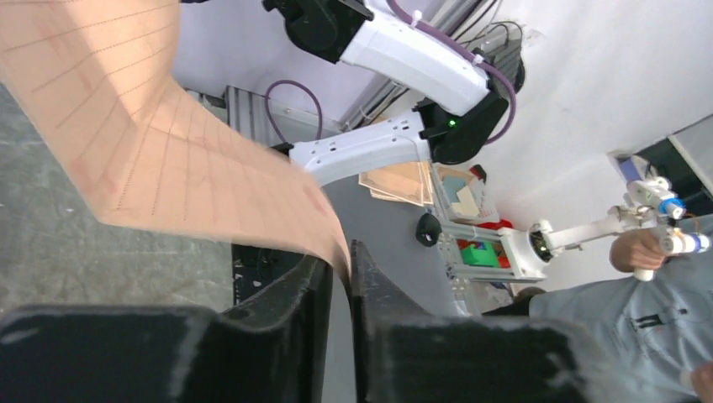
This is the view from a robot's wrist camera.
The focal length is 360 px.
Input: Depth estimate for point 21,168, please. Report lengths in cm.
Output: 46 cm from the camera.
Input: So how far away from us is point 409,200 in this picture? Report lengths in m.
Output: About 0.90 m.
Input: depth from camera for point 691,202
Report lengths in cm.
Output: Depth: 205 cm.
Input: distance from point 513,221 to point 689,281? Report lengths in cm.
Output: That's roughly 173 cm.
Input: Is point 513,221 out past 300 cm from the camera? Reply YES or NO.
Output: NO.
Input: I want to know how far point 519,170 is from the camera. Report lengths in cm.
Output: The camera is 196 cm from point 519,170.
